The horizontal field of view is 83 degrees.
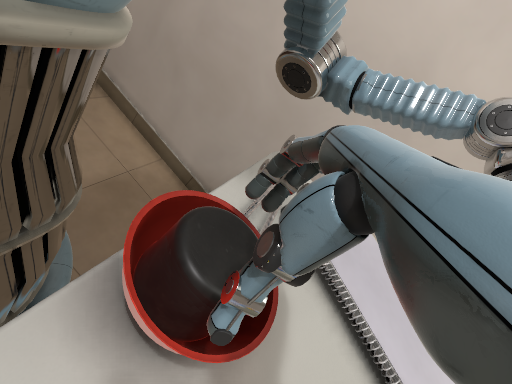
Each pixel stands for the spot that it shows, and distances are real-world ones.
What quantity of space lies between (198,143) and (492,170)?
3.570 ft

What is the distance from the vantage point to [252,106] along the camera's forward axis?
1106 mm

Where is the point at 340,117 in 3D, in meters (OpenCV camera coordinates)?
(0.290, -0.256, 0.983)

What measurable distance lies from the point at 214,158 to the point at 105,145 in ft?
1.522

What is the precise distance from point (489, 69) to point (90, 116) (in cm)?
144.2

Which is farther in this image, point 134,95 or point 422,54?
point 134,95

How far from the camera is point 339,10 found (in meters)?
0.400

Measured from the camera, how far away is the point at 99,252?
0.965 m

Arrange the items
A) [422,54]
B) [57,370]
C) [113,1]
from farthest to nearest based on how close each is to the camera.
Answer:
[422,54], [113,1], [57,370]

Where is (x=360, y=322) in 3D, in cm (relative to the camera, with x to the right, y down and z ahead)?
(13.4, 16.8, 36.8)

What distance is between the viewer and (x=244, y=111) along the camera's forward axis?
1128mm

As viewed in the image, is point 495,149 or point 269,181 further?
point 495,149

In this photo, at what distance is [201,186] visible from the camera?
4.434 feet

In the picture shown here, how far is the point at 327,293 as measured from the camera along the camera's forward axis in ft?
1.329

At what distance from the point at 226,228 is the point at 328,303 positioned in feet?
0.778

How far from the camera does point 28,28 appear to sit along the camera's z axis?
0.636 ft

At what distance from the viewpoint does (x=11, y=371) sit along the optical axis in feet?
0.550

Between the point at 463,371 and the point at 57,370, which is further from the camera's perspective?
the point at 57,370

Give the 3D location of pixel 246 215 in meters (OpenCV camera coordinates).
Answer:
(-0.012, 0.030, 0.370)

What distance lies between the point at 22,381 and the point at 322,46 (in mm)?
484

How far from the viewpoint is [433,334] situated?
60 millimetres

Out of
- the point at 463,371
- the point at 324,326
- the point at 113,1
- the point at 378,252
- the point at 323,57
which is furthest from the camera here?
the point at 378,252

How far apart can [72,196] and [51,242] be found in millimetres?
119
